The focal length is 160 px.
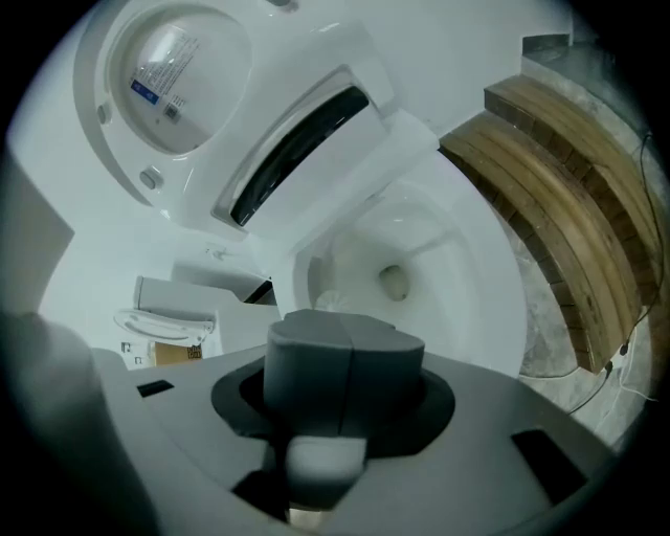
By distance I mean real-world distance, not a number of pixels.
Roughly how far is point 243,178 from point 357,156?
0.613 feet

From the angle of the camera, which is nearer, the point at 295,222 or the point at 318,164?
the point at 318,164

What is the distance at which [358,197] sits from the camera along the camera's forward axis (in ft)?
0.796

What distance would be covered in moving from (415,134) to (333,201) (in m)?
0.169

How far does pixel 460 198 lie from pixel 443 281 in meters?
0.164

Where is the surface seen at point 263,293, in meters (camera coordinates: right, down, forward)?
(-0.477, 0.190, 1.000)

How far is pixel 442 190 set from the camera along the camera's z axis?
189mm

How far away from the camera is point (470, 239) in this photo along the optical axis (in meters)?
0.162

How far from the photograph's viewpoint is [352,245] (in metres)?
0.388

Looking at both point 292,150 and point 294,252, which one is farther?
point 294,252

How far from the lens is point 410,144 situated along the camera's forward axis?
194 millimetres

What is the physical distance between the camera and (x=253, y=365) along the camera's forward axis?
7.0 centimetres

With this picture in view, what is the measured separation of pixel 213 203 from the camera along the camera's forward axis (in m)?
0.217

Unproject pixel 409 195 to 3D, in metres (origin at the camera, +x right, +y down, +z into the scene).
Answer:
(0.130, -0.121, 0.246)

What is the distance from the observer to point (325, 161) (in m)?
0.209

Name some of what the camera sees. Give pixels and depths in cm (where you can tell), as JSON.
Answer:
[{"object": "raised toilet lid", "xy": [209, 147], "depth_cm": 14.7}, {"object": "sticker", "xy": [164, 72]}]

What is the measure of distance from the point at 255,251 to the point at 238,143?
0.215 metres

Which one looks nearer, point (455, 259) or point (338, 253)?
point (455, 259)
